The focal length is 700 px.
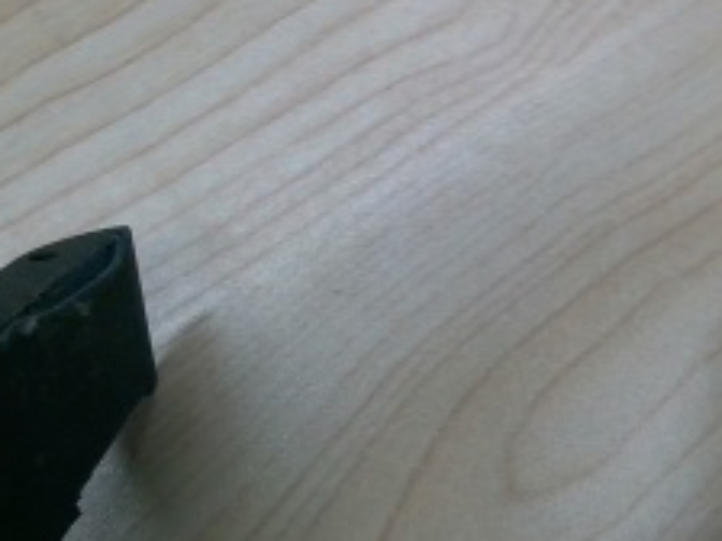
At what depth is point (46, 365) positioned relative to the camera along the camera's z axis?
70mm

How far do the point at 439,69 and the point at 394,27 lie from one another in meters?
0.012

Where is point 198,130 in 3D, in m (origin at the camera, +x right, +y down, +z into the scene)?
(-0.025, -0.022, 0.114)

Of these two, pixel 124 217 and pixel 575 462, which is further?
pixel 124 217

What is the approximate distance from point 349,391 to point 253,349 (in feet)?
0.049

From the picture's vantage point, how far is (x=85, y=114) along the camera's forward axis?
11.7 cm

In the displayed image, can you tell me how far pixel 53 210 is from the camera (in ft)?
0.364

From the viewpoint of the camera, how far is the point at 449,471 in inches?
3.54

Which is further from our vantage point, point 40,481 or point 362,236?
point 362,236

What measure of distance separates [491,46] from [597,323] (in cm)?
5.1

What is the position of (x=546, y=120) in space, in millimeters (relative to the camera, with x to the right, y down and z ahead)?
(30, -24, 109)

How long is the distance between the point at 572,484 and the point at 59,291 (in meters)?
0.064

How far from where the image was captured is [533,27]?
0.116 meters

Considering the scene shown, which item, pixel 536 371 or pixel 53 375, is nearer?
pixel 53 375

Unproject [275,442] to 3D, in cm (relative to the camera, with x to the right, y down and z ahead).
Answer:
(-1.1, 2.3, 9.4)

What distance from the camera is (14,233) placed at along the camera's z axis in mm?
110

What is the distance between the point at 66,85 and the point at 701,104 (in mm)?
103

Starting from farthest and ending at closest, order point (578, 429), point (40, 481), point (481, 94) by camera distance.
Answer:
1. point (481, 94)
2. point (578, 429)
3. point (40, 481)

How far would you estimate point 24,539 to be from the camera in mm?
67

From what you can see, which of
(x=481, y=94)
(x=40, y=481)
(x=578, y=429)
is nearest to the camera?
(x=40, y=481)

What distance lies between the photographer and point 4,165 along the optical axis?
11.5cm

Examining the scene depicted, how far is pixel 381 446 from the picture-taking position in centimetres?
9.2

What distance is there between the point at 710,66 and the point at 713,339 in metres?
0.048
